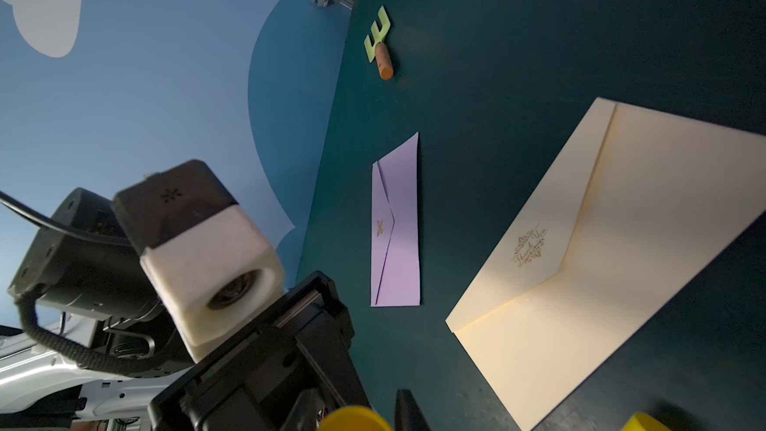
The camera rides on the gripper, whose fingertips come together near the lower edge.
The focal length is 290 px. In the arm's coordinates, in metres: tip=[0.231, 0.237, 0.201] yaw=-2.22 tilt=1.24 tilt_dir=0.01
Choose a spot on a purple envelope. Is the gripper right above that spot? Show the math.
Purple envelope: at (395, 256)
Going straight down, the gripper lands at: (626, 393)
Offset right in the picture ≈ -0.213 m
Offset up in the picture ≈ 0.148 m
Picture right, in the arm's axes = (cos(yaw), sin(yaw)) = (cos(-2.22), sin(-2.22)) = (-0.605, -0.797)
Picture up, in the arm's axes = (-sin(yaw), cos(yaw)) = (0.797, -0.605)
Move = offset right * picture right + offset up * picture up = -0.213 * (-0.605, -0.797) + 0.148 * (0.797, -0.605) = (0.247, 0.080) m
New position = tip + move = (0.231, 0.237) + (0.247, 0.080) = (0.478, 0.317) m
Distance to move = sqrt(0.247^2 + 0.080^2) = 0.260 m
Lined up (within 0.02 m)? 0.260 >= 0.02, so no
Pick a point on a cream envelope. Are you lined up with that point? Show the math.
Cream envelope: at (650, 191)
Going straight down, the gripper lands at: (626, 393)
Offset right in the picture ≈ 0.045 m
Offset up in the picture ≈ 0.111 m
Picture right, in the arm's axes = (cos(yaw), sin(yaw)) = (cos(-2.22), sin(-2.22)) = (-0.605, -0.797)
Picture up, in the arm's axes = (-sin(yaw), cos(yaw)) = (0.797, -0.605)
Move = offset right * picture right + offset up * picture up = 0.045 * (-0.605, -0.797) + 0.111 * (0.797, -0.605) = (0.061, -0.103) m
New position = tip + move = (0.231, 0.237) + (0.061, -0.103) = (0.292, 0.134) m
Distance to move = sqrt(0.061^2 + (-0.103)^2) = 0.120 m
Lined up (within 0.02 m)? 0.120 >= 0.02, so no
